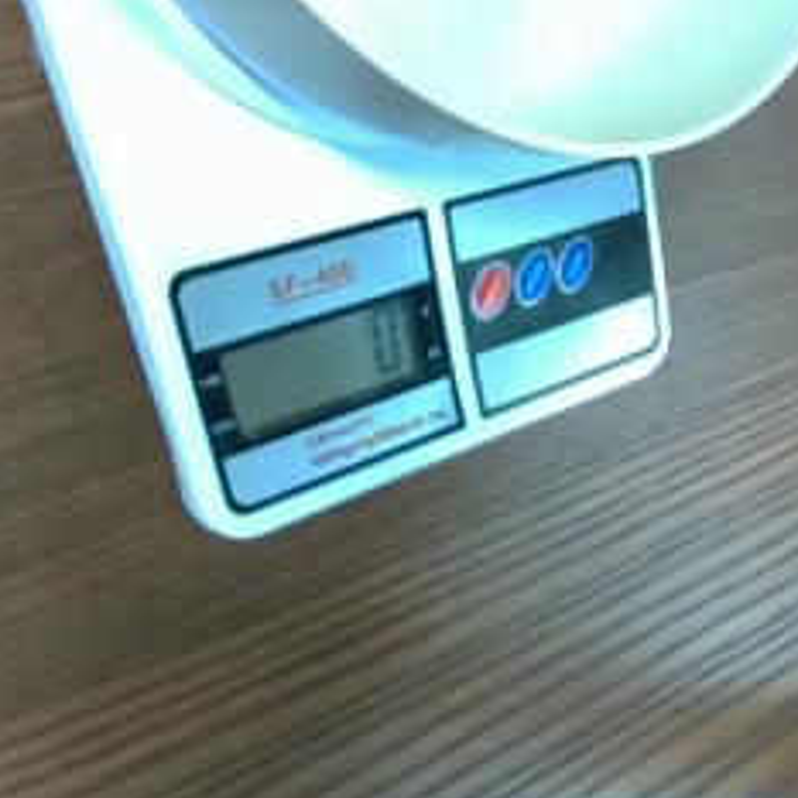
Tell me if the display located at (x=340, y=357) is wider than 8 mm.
yes
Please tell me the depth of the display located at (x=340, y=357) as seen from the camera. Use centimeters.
~26.0 cm
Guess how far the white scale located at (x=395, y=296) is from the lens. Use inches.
~10.5 in
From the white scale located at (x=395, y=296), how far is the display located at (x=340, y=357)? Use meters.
~0.021 m
